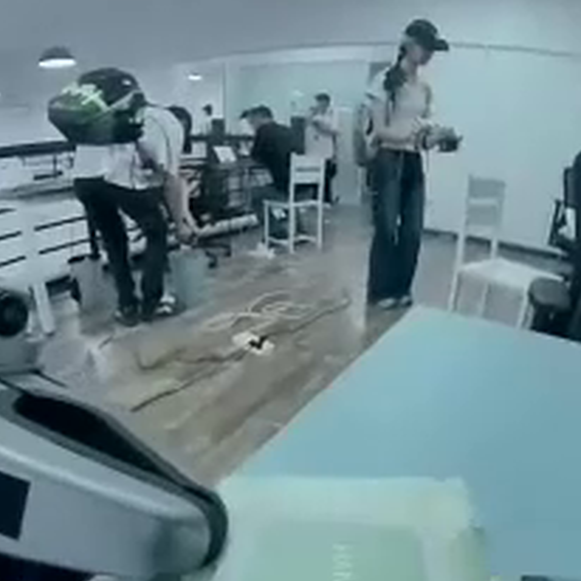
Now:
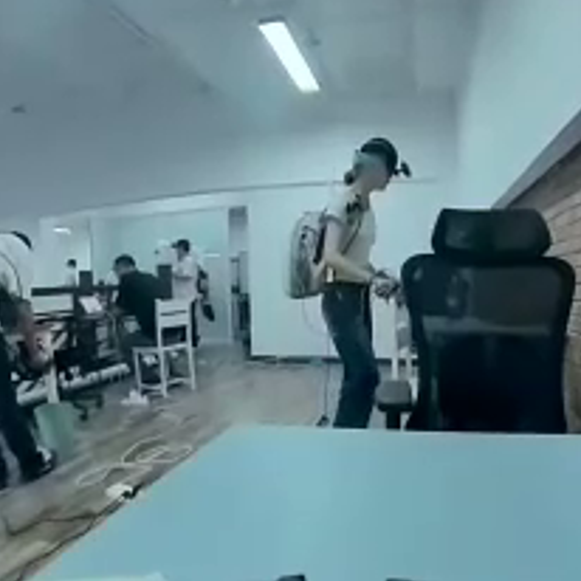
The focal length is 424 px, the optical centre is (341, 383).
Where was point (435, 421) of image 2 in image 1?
[578, 328]
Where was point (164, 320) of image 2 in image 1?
[298, 175]
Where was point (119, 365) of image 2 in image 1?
[248, 216]
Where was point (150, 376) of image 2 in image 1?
[278, 230]
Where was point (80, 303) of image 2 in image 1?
[214, 152]
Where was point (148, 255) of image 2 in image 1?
[283, 105]
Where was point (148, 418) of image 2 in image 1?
[273, 272]
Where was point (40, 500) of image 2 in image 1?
[169, 341]
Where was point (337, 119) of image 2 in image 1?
out of view
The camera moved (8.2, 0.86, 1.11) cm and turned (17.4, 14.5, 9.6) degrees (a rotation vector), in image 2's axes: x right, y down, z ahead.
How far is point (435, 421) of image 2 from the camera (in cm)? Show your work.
Match in image 1: (578, 328)
Lens distortion: too large to triangulate
Depth ≈ 124.3 cm
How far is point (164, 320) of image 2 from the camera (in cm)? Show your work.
Match in image 1: (298, 175)
Lens distortion: too large to triangulate
Depth ≈ 359.2 cm
